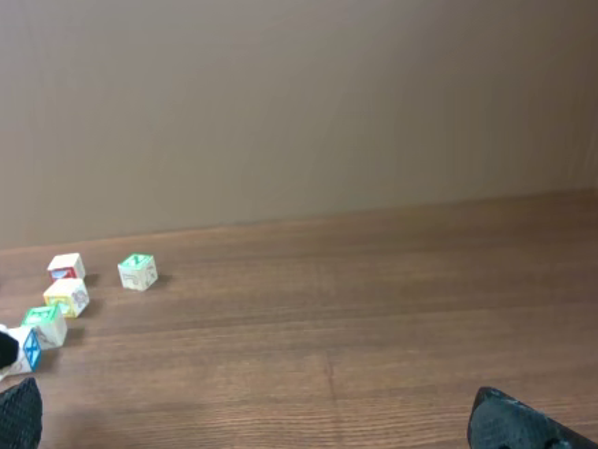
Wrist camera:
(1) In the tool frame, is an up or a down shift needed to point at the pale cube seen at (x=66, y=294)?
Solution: down
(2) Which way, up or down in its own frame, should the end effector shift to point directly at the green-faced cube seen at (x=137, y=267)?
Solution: down
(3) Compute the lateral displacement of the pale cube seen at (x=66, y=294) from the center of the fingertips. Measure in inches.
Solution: left 7.6 inches
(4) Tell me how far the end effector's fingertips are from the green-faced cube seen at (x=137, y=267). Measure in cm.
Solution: roughly 41.1 centimeters
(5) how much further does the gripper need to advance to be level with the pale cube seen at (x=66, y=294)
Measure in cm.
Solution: roughly 31.2 centimeters
